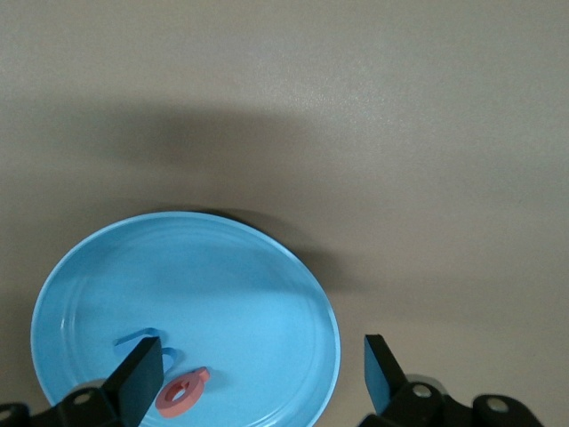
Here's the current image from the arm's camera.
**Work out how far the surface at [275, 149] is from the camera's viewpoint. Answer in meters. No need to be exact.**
0.21 meters

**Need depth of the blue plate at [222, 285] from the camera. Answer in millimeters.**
229 millimeters

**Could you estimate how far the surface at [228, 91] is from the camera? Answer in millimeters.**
202 millimeters

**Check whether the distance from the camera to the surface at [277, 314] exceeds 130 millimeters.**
yes

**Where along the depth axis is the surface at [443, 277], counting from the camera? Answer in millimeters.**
236 millimeters

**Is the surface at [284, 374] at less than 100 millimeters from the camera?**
no

